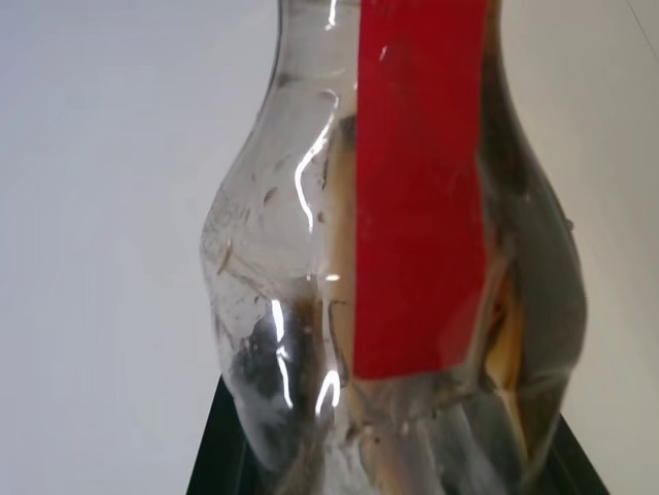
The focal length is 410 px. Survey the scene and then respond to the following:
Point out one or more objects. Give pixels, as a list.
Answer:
- red label strip [417,186]

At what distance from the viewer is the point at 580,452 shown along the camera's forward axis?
2.72 inches

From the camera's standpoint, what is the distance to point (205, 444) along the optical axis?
0.213 ft

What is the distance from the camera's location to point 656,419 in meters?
0.252

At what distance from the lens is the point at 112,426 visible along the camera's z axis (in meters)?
0.282

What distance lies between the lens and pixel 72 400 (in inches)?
11.15

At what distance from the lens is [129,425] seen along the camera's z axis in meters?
0.282
